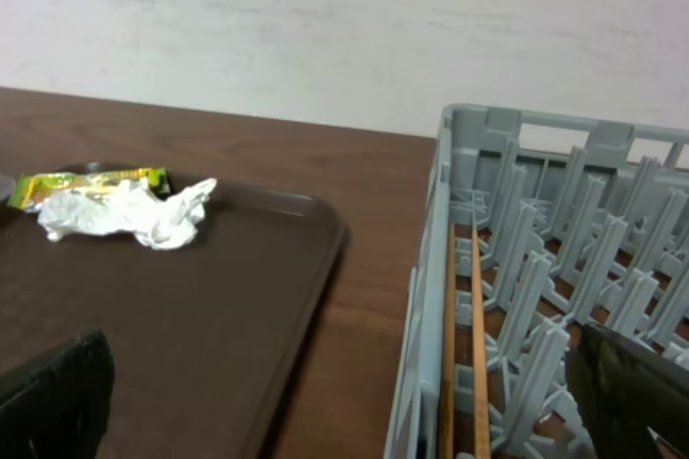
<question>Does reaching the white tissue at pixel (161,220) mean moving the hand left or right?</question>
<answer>left</answer>
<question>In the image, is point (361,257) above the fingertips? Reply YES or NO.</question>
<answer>YES</answer>
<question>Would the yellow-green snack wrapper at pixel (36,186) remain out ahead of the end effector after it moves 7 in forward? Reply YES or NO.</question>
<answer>YES</answer>
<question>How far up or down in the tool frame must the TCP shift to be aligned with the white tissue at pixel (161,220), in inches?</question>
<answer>4 down</answer>
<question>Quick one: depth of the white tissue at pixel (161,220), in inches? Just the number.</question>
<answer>15</answer>
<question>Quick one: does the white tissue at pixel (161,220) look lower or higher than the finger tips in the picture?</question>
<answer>higher</answer>
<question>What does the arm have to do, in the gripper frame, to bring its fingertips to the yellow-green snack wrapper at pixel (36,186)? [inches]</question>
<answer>11 left; 4 down; 12 forward</answer>
